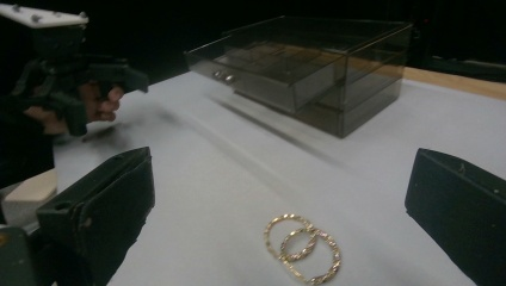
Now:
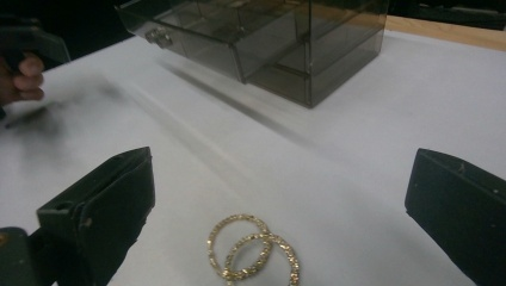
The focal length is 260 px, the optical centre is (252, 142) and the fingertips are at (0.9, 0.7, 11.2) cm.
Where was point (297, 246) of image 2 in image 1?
[336, 240]
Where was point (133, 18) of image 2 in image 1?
[196, 60]
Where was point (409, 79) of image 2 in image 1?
[425, 119]
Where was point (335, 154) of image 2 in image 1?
[365, 174]
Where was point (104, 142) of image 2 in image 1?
[166, 156]
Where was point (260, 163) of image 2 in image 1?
[302, 178]
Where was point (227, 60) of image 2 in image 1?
[284, 96]
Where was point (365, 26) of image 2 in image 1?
[387, 75]
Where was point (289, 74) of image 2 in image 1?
[324, 110]
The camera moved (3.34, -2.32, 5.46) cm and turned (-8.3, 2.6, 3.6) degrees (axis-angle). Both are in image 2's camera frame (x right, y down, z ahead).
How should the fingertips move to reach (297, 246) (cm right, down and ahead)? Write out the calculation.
Match in image 1: (336, 240)
Lens distortion: small
Corrected for the turn = (336, 240) rotated by (8.3, -2.6, -3.6) degrees = (325, 193)
Shift in y = 193 - 246 = -53 px
Pixels from centre = 193 - 142 = 51 px
Depth = (focal length · move down - pixels from centre · move ahead) / shift = (260 · (-2.32) - 51 · 5.46) / (-53) = (-603.2 - 278.46) / (-53) = -881.66 / (-53) = 16.6 cm
Right of the camera = (x - centre x) · depth / focal length = (297 - 252) · 16.6 / 260 = 2.9 cm
Down from the camera = (y - centre y) · depth / focal length = (246 - 142) · 16.6 / 260 = 6.6 cm
Offset = (right, down, depth) - fingertips = (2.9, 6.6, 16.6) - (0.9, 0.7, 11.2) = (2.0, 5.9, 5.4) cm
Between the fingers? no
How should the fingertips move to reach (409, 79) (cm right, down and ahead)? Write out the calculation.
Match in image 1: (425, 119)
Lens distortion: small
Corrected for the turn = (425, 119) rotated by (8.3, -2.6, -3.6) degrees = (410, 71)
Shift in y = 71 - 79 = -8 px, too small to triangulate
Depth by eye ≈ 27.1 cm
Right of the camera ≈ 16.5 cm
Down from the camera ≈ -6.7 cm
Offset = (right, down, depth) - fingertips = (16.5, -6.7, 27.1) - (0.9, 0.7, 11.2) = (15.6, -7.4, 15.9) cm
Between the fingers? no
